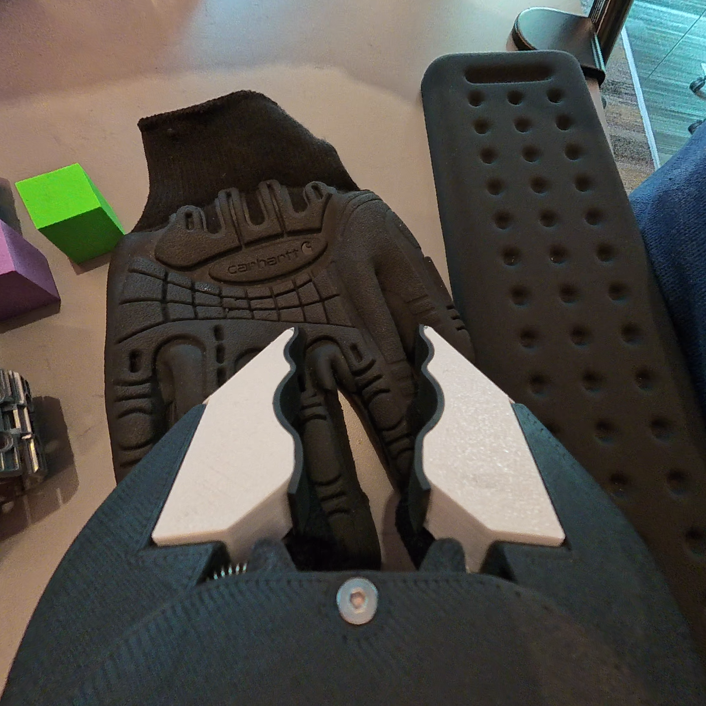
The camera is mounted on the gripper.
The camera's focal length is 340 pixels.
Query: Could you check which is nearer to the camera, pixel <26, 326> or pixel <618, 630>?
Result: Pixel <618, 630>
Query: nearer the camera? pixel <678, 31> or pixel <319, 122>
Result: Pixel <319, 122>
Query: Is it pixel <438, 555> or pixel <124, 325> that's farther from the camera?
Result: Pixel <124, 325>
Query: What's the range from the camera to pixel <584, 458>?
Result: 135 mm
